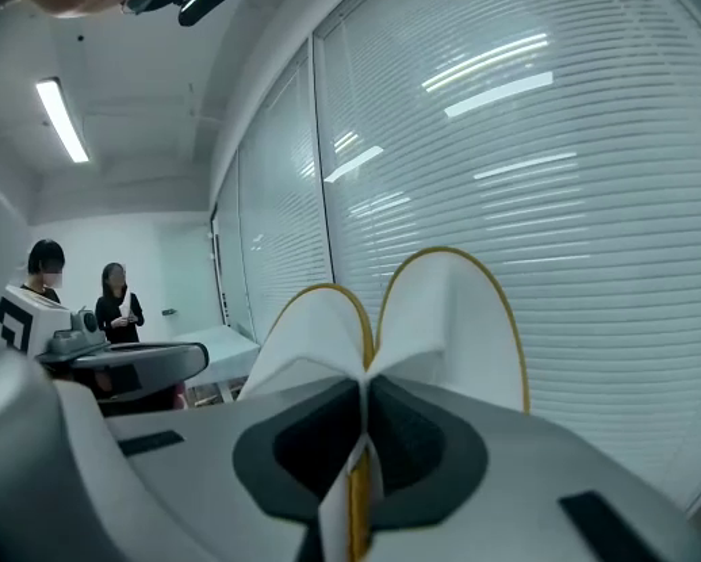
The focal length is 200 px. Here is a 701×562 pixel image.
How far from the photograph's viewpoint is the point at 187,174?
260.8 centimetres

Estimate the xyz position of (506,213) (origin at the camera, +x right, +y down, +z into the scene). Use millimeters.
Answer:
(270, -118, 287)

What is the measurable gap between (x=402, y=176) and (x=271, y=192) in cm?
75.1

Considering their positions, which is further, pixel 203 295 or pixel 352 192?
pixel 203 295

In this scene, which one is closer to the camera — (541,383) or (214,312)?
(541,383)

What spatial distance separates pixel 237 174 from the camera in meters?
1.400

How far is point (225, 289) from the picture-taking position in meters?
2.164

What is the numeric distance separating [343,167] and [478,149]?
1.254 feet

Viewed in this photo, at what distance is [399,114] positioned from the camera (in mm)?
399

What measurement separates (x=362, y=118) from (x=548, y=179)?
1.602ft

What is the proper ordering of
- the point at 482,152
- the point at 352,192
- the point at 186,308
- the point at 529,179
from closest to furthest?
the point at 529,179
the point at 482,152
the point at 352,192
the point at 186,308

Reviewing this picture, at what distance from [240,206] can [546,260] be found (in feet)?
5.528

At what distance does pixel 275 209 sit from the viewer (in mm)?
916

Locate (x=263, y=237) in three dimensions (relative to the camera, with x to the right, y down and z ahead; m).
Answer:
(-0.480, -0.234, 1.069)

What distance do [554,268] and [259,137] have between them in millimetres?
1462

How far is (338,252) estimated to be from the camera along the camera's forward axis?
62.2 cm

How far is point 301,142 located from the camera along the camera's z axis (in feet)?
2.307

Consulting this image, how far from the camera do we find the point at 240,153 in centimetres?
134.7

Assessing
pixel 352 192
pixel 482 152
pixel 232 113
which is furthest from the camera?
pixel 232 113

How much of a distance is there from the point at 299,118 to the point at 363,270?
69.8 centimetres

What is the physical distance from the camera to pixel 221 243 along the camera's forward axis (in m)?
2.087

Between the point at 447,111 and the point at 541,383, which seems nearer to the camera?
the point at 541,383

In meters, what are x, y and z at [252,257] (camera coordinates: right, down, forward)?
(-0.629, -0.144, 1.246)
